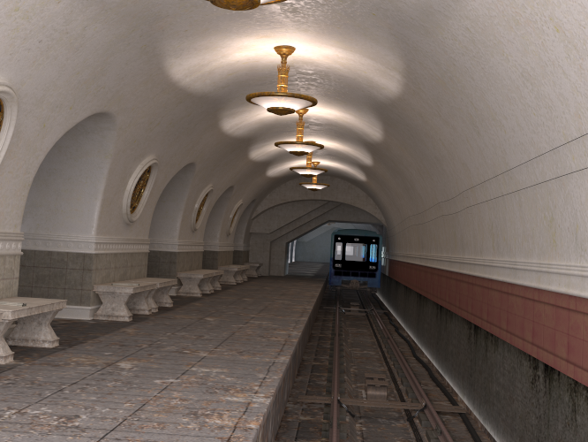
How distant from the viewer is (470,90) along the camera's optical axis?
8.31 metres

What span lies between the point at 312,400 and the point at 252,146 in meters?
8.99

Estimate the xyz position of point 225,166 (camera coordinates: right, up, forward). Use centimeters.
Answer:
(-168, 134, 1922)

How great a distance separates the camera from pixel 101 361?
780 cm

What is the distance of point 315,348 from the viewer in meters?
17.8

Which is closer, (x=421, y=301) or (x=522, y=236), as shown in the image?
(x=522, y=236)

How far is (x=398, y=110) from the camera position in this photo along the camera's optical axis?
40.3 ft

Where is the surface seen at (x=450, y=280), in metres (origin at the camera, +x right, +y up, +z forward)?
(2.73, -1.03, 13.71)

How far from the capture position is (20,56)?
729 centimetres

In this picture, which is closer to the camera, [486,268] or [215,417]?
[215,417]

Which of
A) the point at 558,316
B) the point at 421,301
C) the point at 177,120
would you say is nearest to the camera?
the point at 558,316

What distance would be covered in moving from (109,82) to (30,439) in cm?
563

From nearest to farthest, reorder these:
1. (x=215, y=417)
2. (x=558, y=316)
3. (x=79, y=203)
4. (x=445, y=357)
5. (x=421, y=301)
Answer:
(x=215, y=417), (x=558, y=316), (x=79, y=203), (x=445, y=357), (x=421, y=301)

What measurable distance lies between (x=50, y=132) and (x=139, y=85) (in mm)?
1725

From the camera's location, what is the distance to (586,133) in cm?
575

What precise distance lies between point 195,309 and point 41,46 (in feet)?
24.8

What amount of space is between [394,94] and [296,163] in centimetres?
1408

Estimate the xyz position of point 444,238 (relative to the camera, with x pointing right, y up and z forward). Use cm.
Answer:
(278, -31, 1450)

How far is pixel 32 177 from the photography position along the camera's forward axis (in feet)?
29.3

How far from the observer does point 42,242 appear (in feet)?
38.3

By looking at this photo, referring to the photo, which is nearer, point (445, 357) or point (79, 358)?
point (79, 358)

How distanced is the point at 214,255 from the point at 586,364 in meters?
18.1

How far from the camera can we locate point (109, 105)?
10036 mm
